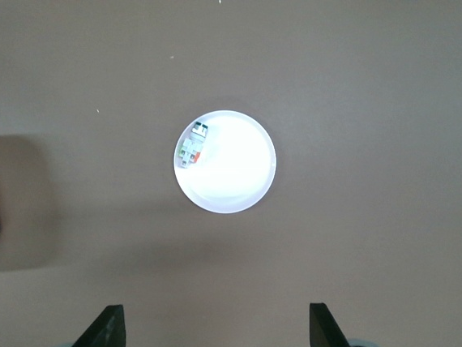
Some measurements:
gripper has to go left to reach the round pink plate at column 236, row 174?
No.

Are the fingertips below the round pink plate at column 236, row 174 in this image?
Yes.

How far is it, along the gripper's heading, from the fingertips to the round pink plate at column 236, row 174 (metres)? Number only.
0.429

